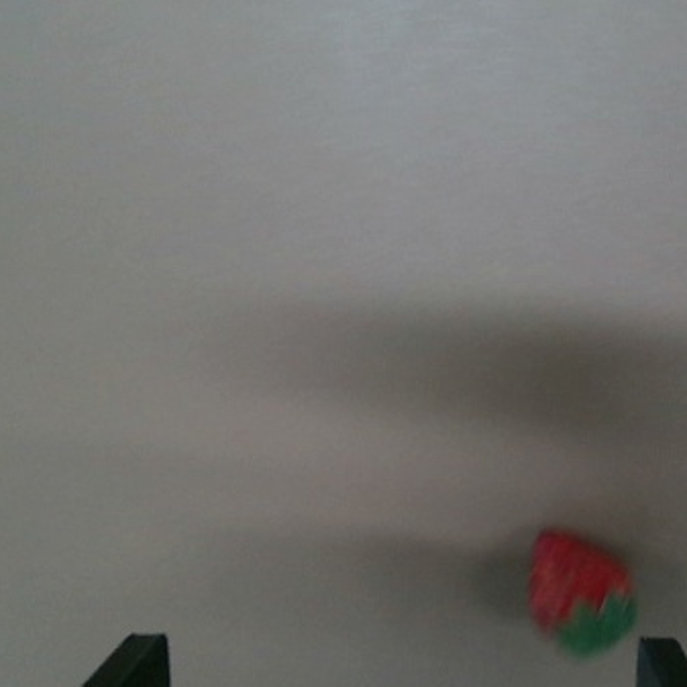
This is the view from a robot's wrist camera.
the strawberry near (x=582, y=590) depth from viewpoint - 9 inches
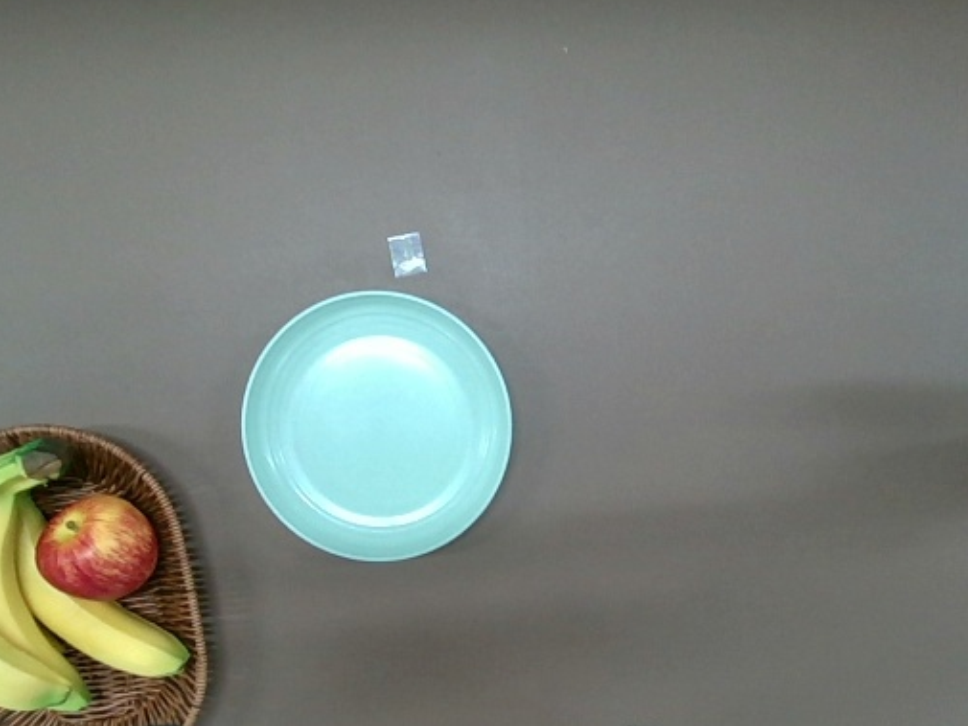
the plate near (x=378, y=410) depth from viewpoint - 22 inches
